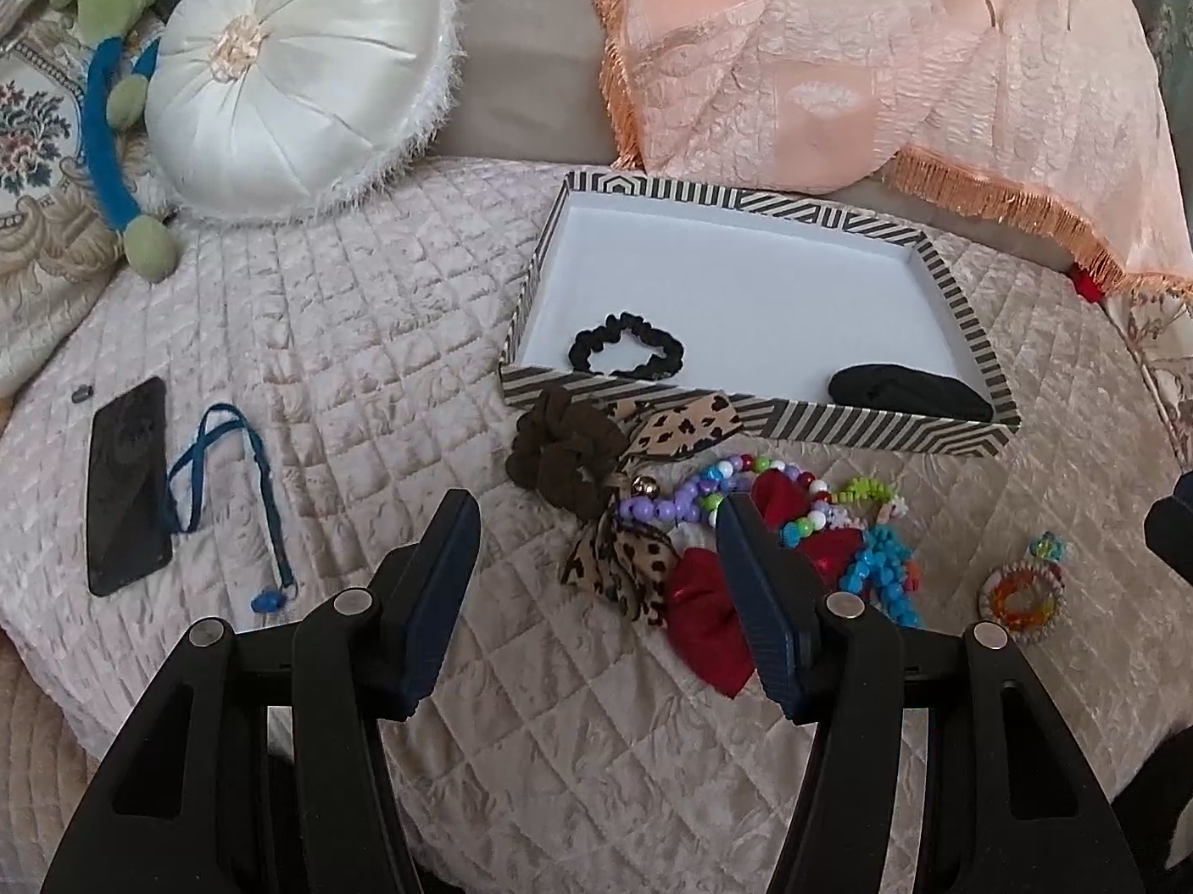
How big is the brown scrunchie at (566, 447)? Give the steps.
Actual size: about 4.9 cm
Edge pixels: (543, 498), (593, 407)
Size in the image = sqrt((593 - 543)^2 + (498 - 407)^2) = 104 px
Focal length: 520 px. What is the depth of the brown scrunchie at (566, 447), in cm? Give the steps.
Depth = focal length * actual size / size in the image = 520 * 4.9 / 104 = 24.5 cm
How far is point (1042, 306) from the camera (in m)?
0.405
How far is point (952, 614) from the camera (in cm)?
20.7
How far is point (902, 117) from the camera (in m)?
0.395
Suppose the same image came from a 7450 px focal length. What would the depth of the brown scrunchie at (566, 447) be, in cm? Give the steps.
Depth = focal length * actual size / size in the image = 7450 * 4.9 / 104 = 351.0 cm
